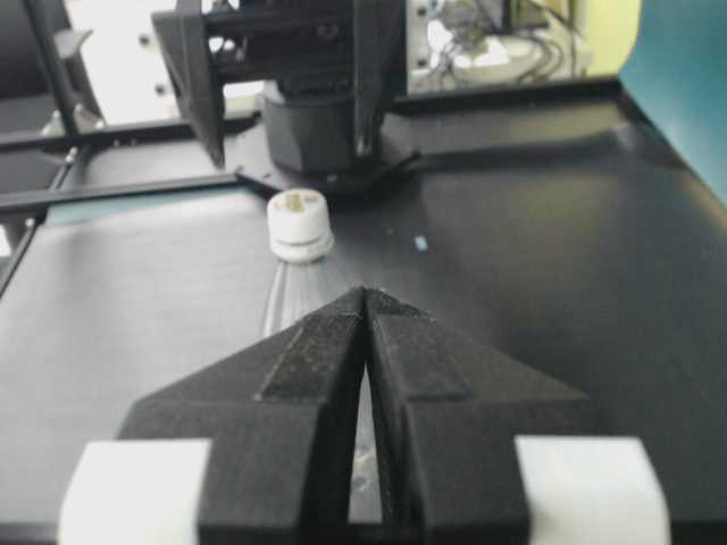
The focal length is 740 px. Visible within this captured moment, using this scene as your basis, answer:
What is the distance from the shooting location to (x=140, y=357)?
52.4cm

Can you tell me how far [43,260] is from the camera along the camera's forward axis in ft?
2.101

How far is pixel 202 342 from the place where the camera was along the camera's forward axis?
20.84 inches

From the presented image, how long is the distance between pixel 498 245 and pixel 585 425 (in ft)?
1.727

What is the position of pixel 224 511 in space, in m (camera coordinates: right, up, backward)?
(-0.014, -0.024, -0.078)

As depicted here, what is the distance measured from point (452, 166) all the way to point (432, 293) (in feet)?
0.680

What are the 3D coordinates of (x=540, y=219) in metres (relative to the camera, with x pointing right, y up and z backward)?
(0.153, 0.053, -0.625)

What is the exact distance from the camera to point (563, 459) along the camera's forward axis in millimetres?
78

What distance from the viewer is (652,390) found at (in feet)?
1.478

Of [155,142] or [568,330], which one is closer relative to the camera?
[568,330]

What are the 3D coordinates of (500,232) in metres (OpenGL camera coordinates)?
(0.118, 0.042, -0.614)

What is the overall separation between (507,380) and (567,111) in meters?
0.756

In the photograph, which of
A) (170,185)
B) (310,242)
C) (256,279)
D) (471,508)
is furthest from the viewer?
(170,185)

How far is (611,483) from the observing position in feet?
0.253

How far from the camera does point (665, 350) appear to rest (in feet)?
1.572

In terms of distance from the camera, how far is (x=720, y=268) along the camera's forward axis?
21.52 inches

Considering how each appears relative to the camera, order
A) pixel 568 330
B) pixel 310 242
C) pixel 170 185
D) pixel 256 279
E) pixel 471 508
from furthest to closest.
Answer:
pixel 170 185 → pixel 256 279 → pixel 568 330 → pixel 310 242 → pixel 471 508

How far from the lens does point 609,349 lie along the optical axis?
484 mm

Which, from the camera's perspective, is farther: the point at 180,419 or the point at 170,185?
the point at 170,185

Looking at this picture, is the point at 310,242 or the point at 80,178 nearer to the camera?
the point at 310,242

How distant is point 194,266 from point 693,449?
0.395 meters

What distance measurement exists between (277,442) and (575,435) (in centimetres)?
3.2
